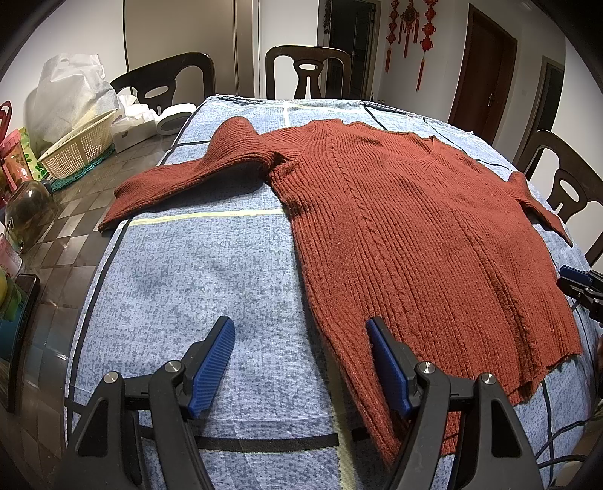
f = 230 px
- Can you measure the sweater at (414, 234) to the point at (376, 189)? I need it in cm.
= 6.1
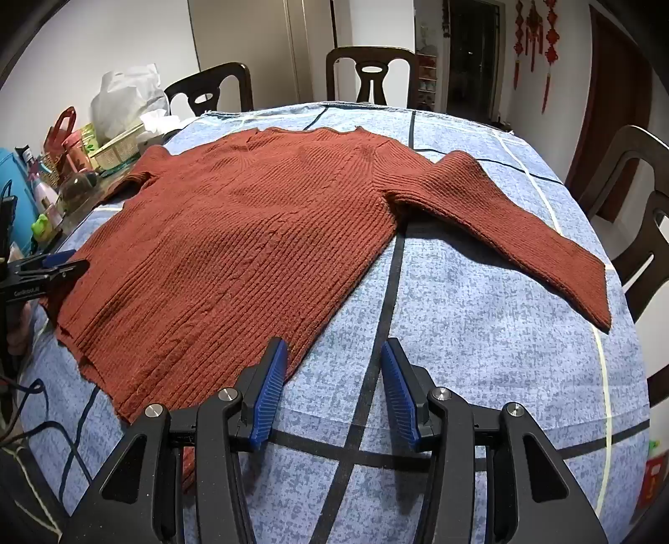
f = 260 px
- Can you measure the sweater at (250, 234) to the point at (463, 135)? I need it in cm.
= 35.9
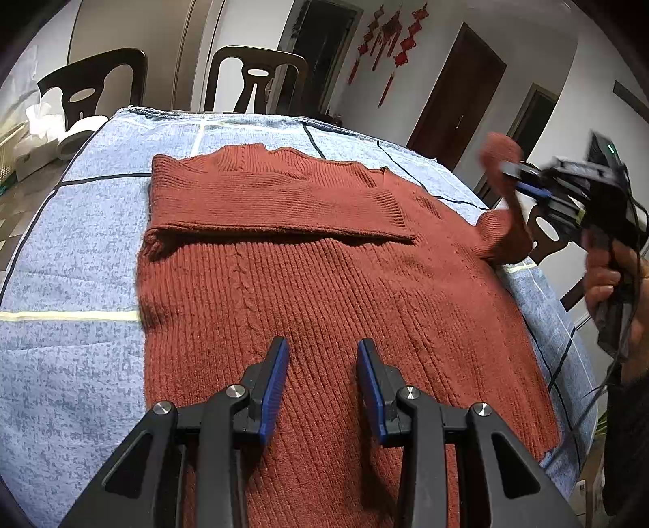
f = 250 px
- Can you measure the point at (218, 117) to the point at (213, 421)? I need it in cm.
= 40.3
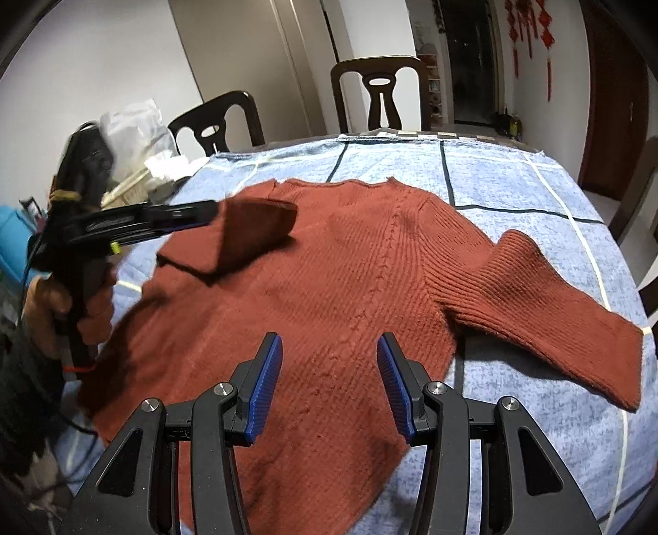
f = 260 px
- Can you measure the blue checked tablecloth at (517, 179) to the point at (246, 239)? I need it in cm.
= 35.3
